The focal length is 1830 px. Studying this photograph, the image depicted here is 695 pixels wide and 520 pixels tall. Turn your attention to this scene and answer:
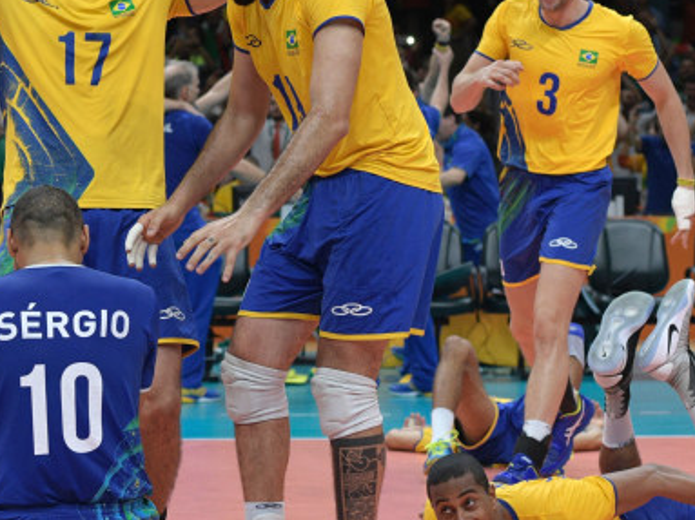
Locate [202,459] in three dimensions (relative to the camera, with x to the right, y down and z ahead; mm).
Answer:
(-779, 1072, 9785)

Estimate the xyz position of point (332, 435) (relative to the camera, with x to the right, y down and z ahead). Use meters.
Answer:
(-0.05, 0.56, 5.82)

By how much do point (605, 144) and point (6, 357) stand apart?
428 centimetres

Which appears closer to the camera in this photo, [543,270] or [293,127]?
[293,127]

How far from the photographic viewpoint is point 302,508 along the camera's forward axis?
820cm

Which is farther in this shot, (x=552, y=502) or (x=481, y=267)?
(x=481, y=267)

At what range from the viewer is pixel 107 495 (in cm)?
505

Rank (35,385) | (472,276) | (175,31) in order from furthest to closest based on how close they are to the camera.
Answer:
1. (175,31)
2. (472,276)
3. (35,385)

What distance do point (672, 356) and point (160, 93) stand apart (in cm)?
240

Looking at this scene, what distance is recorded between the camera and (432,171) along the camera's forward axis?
602cm

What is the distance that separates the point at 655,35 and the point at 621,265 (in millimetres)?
7752

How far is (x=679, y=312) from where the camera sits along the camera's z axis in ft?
24.4

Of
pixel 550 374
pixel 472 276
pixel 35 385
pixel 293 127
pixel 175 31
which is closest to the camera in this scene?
pixel 35 385

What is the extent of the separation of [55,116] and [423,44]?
16866 mm

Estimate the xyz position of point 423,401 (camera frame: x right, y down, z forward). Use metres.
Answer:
(0.53, 0.99, 12.86)

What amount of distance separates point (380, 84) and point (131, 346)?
4.48 ft

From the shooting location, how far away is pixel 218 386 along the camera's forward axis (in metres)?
14.2

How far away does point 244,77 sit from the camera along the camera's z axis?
6.18m

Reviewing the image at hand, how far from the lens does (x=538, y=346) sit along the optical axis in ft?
27.1

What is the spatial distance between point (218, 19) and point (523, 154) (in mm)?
12934

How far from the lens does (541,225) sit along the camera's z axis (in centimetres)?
859

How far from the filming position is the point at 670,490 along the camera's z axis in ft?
21.0
